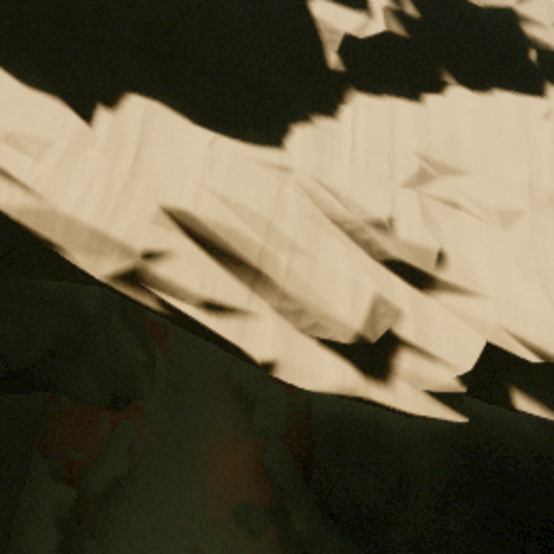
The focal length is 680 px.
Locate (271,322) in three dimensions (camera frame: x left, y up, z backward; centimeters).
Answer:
(16, -66, -1191)

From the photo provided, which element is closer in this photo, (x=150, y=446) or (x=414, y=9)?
(x=414, y=9)

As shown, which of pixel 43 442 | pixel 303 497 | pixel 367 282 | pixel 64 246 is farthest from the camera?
pixel 303 497

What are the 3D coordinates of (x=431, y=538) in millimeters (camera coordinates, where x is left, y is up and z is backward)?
(-4744, -8119, -25849)

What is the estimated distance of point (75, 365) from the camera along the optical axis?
16110mm

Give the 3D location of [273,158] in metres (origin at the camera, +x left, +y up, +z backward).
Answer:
(0.09, 2.24, -12.67)

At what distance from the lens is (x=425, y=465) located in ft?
84.6

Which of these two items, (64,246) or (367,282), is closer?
(64,246)

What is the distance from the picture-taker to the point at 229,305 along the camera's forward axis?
11664 mm

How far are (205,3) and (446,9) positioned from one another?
19.6 feet

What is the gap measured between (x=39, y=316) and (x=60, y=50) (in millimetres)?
6482

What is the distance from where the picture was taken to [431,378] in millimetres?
12411

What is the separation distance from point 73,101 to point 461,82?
29.1ft

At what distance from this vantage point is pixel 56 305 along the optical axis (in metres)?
16.1

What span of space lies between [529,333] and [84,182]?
819cm

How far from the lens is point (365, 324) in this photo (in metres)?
12.0

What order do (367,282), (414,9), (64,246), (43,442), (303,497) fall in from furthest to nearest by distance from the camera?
(303,497), (43,442), (414,9), (367,282), (64,246)

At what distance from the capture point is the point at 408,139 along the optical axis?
14314mm

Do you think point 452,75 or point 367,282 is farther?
point 452,75

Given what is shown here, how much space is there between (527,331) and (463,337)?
1182mm

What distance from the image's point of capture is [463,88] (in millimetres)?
15702

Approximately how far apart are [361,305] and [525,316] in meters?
3.20

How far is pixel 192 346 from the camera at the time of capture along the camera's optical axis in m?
34.7
